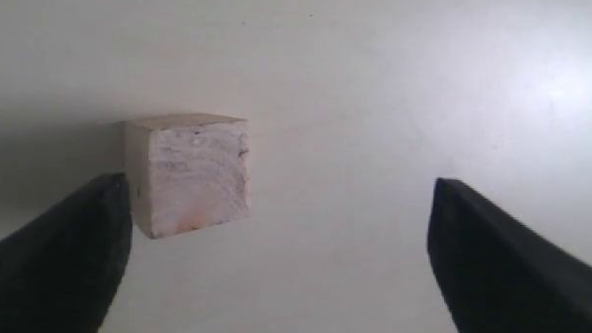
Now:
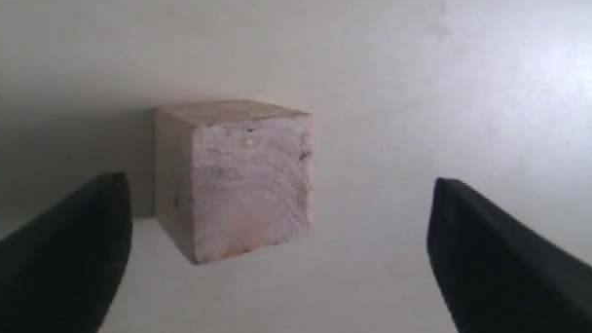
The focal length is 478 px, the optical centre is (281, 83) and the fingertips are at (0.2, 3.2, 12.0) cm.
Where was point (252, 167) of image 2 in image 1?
[199, 162]
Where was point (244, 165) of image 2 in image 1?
[192, 160]
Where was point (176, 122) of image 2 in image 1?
[138, 129]
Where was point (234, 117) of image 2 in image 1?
[184, 123]
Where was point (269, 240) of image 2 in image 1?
[213, 220]
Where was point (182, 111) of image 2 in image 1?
[144, 121]
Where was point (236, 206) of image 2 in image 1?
[185, 193]
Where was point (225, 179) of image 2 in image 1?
[176, 171]
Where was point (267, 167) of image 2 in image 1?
[211, 162]
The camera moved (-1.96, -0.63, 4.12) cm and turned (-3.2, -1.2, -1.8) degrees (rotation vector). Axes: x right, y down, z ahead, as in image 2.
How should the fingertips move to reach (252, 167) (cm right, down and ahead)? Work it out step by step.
In image 1: (199, 162)
Lens distortion: small
Without the rotation = (199, 162) rotated by (3.2, 1.2, 1.8) degrees = (208, 132)
Parallax in x = 208 - 252 = -44 px
Pixels from centre = 208 - 281 = -73 px
Depth = (focal length * move right - pixels from centre * move ahead) / parallax = (478 * (-1.96) - (-73) * 4.12) / (-44) = (-936.88 - (-300.76)) / (-44) = -636.12 / (-44) = 14.5 cm
Right of the camera = (x - centre x) * depth / focal length = (252 - 281) * 14.5 / 478 = -0.9 cm
Down from the camera = (y - centre y) * depth / focal length = (167 - 83) * 14.5 / 478 = 2.5 cm
From the fingertips = (right, down, depth) - fingertips = (-0.9, 2.5, 14.5) - (0.2, 3.2, 12.0) = (-1.1, -0.7, 2.5) cm
If I closed now, would that point be between the fingertips? no
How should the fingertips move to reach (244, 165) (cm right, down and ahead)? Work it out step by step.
In image 1: (192, 160)
Lens distortion: small
Without the rotation = (192, 160) rotated by (3.2, 1.2, 1.8) degrees = (201, 130)
Parallax in x = 201 - 244 = -43 px
Pixels from centre = 201 - 281 = -80 px
Depth = (focal length * move right - pixels from centre * move ahead) / parallax = (478 * (-1.96) - (-80) * 4.12) / (-43) = (-936.88 - (-329.6)) / (-43) = -607.28 / (-43) = 14.1 cm
Right of the camera = (x - centre x) * depth / focal length = (244 - 281) * 14.1 / 478 = -1.1 cm
Down from the camera = (y - centre y) * depth / focal length = (165 - 83) * 14.1 / 478 = 2.4 cm
From the fingertips = (right, down, depth) - fingertips = (-1.1, 2.4, 14.1) - (0.2, 3.2, 12.0) = (-1.3, -0.8, 2.1) cm
If I closed now, would that point be between the fingertips? no
